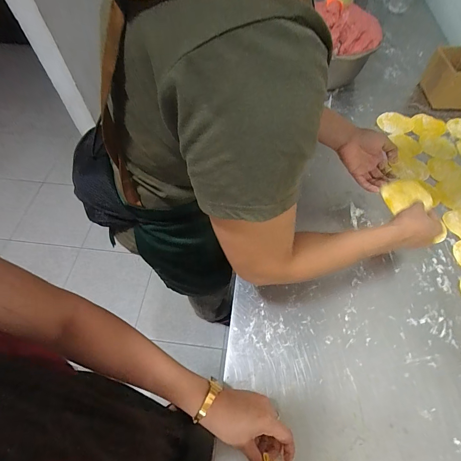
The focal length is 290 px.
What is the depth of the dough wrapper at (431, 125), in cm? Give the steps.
Opposite edges: (412, 125), (446, 125)
Real span ~ 8.5 cm
Span in pixels = 446 - 412 = 34 px
Depth = focal length * real span / span in pixels = 290 * 8.5 / 34 = 72.5 cm
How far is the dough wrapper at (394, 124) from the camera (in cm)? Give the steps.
Opposite edges: (376, 123), (412, 123)
Real span ~ 9.3 cm
Span in pixels = 412 - 376 = 36 px
Depth = focal length * real span / span in pixels = 290 * 9.3 / 36 = 74.9 cm
